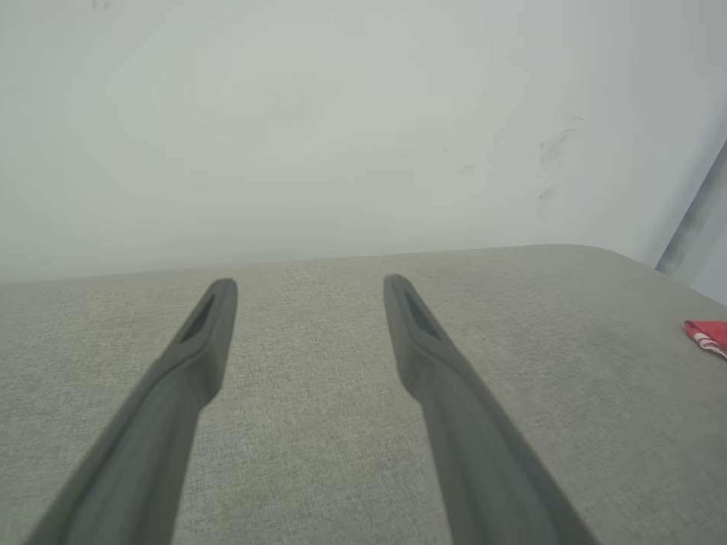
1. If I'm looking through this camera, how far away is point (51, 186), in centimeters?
43.1 centimeters
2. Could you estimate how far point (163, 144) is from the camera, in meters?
0.459 meters
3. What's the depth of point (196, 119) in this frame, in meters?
0.461 meters
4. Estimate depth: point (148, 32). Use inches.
15.6 inches
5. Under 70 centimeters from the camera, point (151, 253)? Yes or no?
yes
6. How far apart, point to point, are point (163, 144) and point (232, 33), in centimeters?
16.6 centimeters
